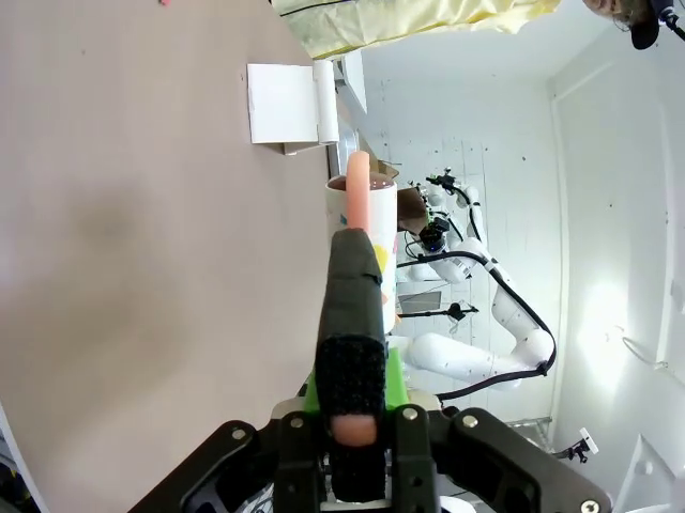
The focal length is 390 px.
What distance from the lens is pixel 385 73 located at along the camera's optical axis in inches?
151.03

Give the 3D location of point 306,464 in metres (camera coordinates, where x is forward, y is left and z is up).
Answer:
(0.087, 0.011, -0.046)

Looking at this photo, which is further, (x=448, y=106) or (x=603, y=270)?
(x=448, y=106)

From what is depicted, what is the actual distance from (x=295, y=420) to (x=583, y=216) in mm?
3998

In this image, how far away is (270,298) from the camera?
47.3cm

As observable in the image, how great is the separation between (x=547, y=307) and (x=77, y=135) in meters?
4.546

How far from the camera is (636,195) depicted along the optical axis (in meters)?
2.277

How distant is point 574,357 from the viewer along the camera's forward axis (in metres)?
3.591

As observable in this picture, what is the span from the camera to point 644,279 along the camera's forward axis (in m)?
2.240

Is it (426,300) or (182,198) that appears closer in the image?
(182,198)

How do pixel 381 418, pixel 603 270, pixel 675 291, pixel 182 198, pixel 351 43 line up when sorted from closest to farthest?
pixel 381 418, pixel 182 198, pixel 351 43, pixel 675 291, pixel 603 270

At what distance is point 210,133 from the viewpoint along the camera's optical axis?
0.332 m

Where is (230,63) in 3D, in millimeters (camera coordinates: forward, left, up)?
(366, 131, 233)

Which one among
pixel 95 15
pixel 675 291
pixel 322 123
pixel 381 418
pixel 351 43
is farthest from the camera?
pixel 675 291

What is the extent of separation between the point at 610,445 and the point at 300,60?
356.0 cm

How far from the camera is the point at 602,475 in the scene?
8.607ft

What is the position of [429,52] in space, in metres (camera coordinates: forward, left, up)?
(3.337, -0.787, 2.214)

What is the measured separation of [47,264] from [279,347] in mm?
361

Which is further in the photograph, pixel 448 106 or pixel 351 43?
pixel 448 106

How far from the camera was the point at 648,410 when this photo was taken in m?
2.060

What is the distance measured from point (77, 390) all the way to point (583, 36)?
372.3cm

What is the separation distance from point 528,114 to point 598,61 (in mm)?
1278

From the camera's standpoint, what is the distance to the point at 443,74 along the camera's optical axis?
3.730 m
